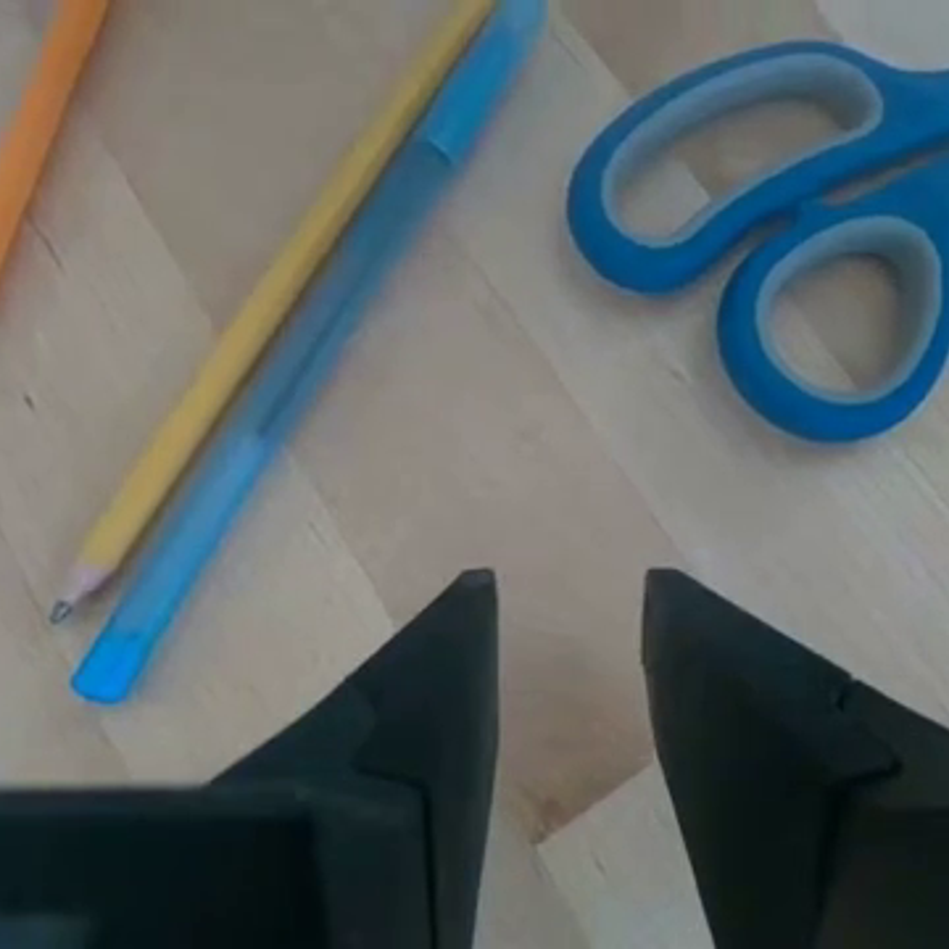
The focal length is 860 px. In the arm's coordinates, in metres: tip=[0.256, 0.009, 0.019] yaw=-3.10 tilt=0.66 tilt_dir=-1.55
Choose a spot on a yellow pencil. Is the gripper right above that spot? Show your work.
Yellow pencil: at (267, 315)
Spot straight below the gripper: (569, 644)
Error right in the image ≈ -0.051 m
Error up in the image ≈ 0.053 m
Image right, in the arm's axes = (cos(yaw), sin(yaw)) = (cos(-3.10), sin(-3.10)) = (-0.999, -0.042)
Image up, in the arm's axes = (-sin(yaw), cos(yaw)) = (0.042, -0.999)
Move = error right × image right + error up × image up = -0.051 × (-0.999, -0.042) + 0.053 × (0.042, -0.999) = (0.053, -0.051) m
Goal = tip + move = (0.256, 0.009) + (0.053, -0.051) = (0.309, -0.042) m
Length of the move = √(0.053² + (-0.051)²) = 0.074 m
Lined up (within 0.02 m)? 0.074 ≥ 0.02, so no
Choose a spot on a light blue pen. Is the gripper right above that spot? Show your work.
Light blue pen: at (307, 357)
Spot straight below the gripper: (569, 644)
Error right in the image ≈ -0.043 m
Error up in the image ≈ 0.046 m
Image right, in the arm's axes = (cos(yaw), sin(yaw)) = (cos(-3.10), sin(-3.10)) = (-0.999, -0.042)
Image up, in the arm's axes = (-sin(yaw), cos(yaw)) = (0.042, -0.999)
Move = error right × image right + error up × image up = -0.043 × (-0.999, -0.042) + 0.046 × (0.042, -0.999) = (0.045, -0.044) m
Goal = tip + move = (0.256, 0.009) + (0.045, -0.044) = (0.301, -0.035) m
Length of the move = √(0.045² + (-0.044)²) = 0.063 m
Lined up (within 0.02 m)? 0.063 ≥ 0.02, so no
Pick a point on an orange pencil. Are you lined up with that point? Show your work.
Orange pencil: at (19, 170)
Spot straight below the gripper: (569, 644)
Error right in the image ≈ -0.096 m
Error up in the image ≈ 0.080 m
Image right, in the arm's axes = (cos(yaw), sin(yaw)) = (cos(-3.10), sin(-3.10)) = (-0.999, -0.042)
Image up, in the arm's axes = (-sin(yaw), cos(yaw)) = (0.042, -0.999)
Move = error right × image right + error up × image up = -0.096 × (-0.999, -0.042) + 0.080 × (0.042, -0.999) = (0.099, -0.076) m
Goal = tip + move = (0.256, 0.009) + (0.099, -0.076) = (0.355, -0.067) m
Length of the move = √(0.099² + (-0.076)²) = 0.125 m
Lined up (within 0.02 m)? 0.125 ≥ 0.02, so no
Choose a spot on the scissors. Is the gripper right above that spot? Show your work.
Scissors: at (865, 199)
Spot straight below the gripper: (569, 644)
Error right in the image ≈ 0.053 m
Error up in the image ≈ 0.076 m
Image right, in the arm's axes = (cos(yaw), sin(yaw)) = (cos(-3.10), sin(-3.10)) = (-0.999, -0.042)
Image up, in the arm's axes = (-sin(yaw), cos(yaw)) = (0.042, -0.999)
Move = error right × image right + error up × image up = 0.053 × (-0.999, -0.042) + 0.076 × (0.042, -0.999) = (-0.050, -0.078) m
Goal = tip + move = (0.256, 0.009) + (-0.050, -0.078) = (0.206, -0.069) m
Length of the move = √((-0.050)² + (-0.078)²) = 0.093 m
Lined up (within 0.02 m)? 0.093 ≥ 0.02, so no
